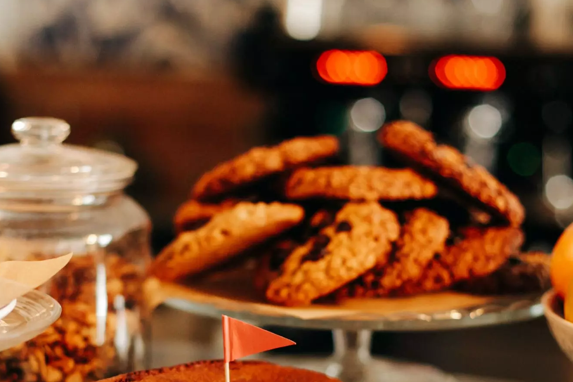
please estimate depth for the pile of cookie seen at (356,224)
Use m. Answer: about 1.19 m
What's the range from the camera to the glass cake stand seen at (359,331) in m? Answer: about 1.24 m
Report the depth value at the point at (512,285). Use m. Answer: about 1.22 m
